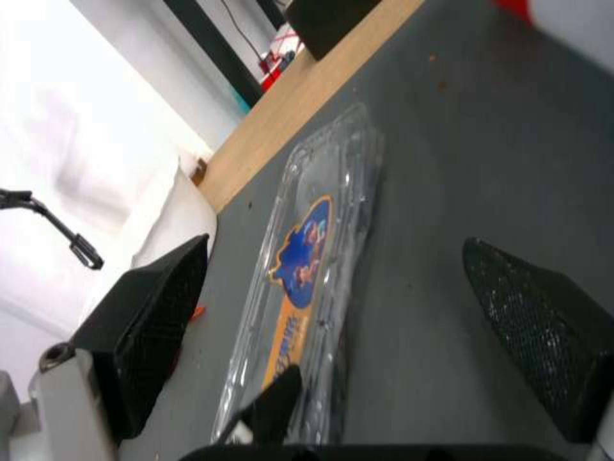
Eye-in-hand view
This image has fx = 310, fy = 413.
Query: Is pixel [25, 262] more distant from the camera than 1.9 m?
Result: No
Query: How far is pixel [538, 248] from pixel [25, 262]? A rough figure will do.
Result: Around 1.23 m, point to point.
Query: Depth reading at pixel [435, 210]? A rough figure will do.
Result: The depth is 0.20 m.
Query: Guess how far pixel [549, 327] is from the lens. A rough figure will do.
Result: The camera is 0.08 m from pixel [549, 327].
